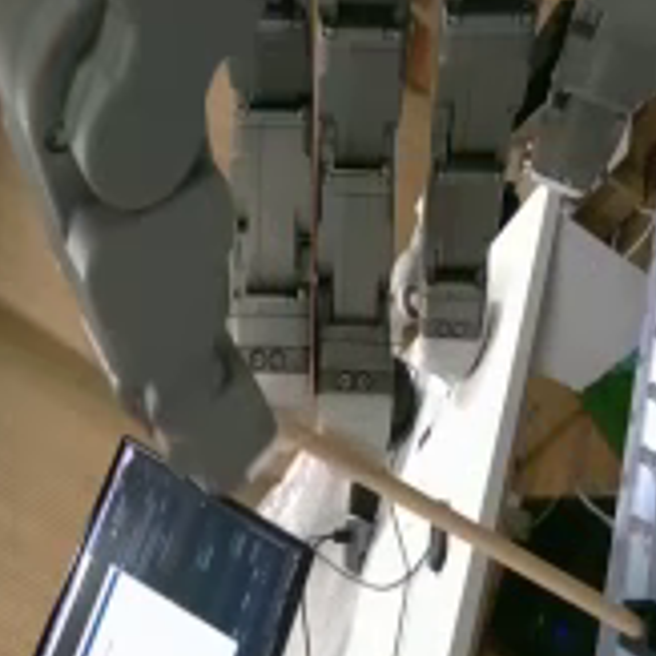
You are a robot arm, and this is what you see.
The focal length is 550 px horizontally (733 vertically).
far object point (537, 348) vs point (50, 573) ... Point (50, 573).
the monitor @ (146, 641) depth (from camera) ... 79.0cm.
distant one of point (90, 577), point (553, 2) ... Point (553, 2).
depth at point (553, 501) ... 89.6cm.
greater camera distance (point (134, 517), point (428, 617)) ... Point (134, 517).
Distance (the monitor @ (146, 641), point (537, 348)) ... 61.9cm.
